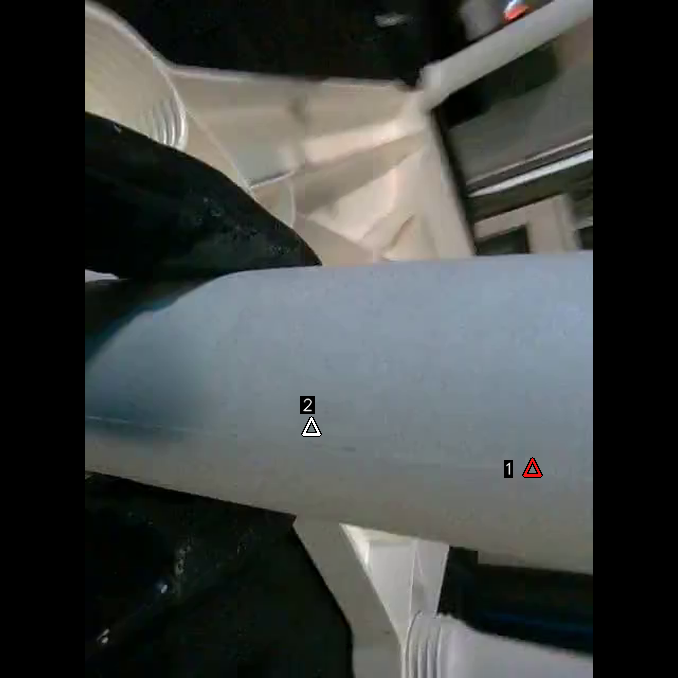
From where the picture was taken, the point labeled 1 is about 5.2 centimetres away.
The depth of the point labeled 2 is 6.3 centimetres.
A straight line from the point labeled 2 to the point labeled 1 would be 3.1 centimetres long.
